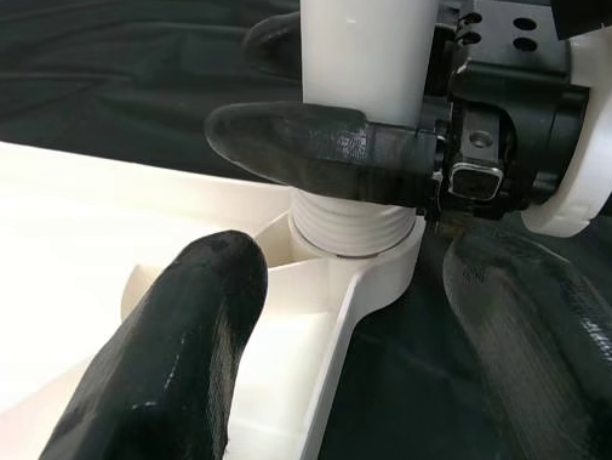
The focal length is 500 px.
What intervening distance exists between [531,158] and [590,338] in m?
0.076

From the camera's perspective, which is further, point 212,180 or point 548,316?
point 212,180

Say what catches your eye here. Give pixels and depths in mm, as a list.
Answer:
- socket [350, 256]: 188 mm

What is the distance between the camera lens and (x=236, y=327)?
7.9cm

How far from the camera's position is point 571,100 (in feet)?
0.393

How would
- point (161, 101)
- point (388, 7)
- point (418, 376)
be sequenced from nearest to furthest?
1. point (388, 7)
2. point (418, 376)
3. point (161, 101)

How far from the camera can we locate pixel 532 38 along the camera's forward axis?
128mm

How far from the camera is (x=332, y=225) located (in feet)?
0.583

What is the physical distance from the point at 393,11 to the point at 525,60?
0.036 meters

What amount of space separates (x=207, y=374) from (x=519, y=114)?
0.101 metres

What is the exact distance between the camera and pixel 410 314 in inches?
8.18

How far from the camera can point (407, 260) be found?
0.650 feet

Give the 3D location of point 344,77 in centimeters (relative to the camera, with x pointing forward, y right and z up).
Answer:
(12.9, 1.0, 4.0)

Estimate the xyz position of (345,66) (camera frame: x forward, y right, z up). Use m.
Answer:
(0.128, 0.010, 0.043)

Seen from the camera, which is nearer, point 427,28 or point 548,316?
point 548,316

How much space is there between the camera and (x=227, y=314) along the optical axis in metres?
0.074

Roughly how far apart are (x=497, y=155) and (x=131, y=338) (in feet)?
0.313

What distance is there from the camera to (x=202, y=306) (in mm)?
69
